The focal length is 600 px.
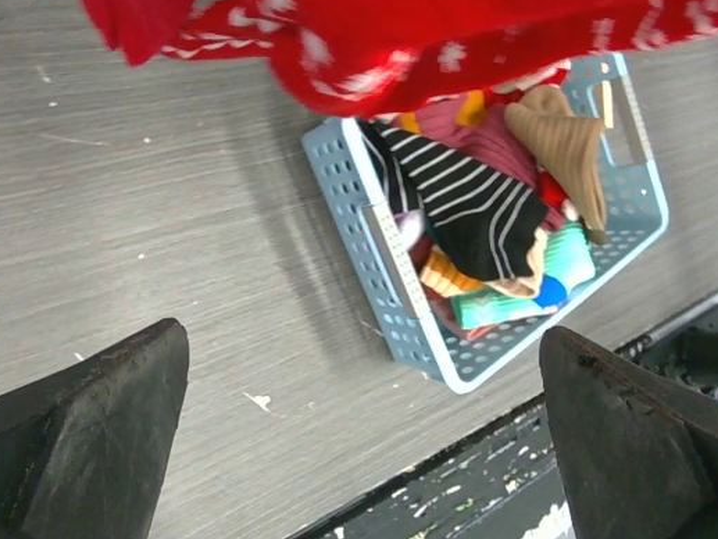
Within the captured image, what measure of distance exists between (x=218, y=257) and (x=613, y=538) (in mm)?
336

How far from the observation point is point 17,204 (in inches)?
13.45

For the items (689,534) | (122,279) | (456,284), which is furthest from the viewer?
(456,284)

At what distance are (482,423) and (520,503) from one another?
0.287 feet

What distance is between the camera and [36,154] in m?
0.346

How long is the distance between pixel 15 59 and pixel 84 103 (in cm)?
4.1

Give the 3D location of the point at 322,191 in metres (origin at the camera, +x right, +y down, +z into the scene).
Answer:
(-0.026, -0.057, 0.436)

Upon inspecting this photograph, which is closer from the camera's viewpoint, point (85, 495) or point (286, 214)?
point (85, 495)

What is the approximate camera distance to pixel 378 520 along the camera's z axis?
468 millimetres

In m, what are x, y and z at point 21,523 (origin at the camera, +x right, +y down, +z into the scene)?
(-0.044, 0.033, 0.079)

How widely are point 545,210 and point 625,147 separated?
146mm

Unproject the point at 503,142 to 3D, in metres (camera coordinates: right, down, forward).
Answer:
(0.112, -0.098, 0.458)

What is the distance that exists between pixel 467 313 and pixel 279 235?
149 millimetres

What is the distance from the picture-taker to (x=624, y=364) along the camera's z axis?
10.7 cm

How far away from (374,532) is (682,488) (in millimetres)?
426

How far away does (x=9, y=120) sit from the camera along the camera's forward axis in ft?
1.113

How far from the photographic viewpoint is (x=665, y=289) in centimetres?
68.0

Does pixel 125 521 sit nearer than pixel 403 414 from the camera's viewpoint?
Yes

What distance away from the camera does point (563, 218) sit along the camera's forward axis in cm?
46.7

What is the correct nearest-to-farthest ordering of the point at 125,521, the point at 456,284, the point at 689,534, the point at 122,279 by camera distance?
the point at 689,534 < the point at 125,521 < the point at 122,279 < the point at 456,284

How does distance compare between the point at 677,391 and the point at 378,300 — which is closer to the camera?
the point at 677,391

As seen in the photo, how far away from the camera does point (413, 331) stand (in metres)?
0.426

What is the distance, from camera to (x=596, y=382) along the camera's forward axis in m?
0.108
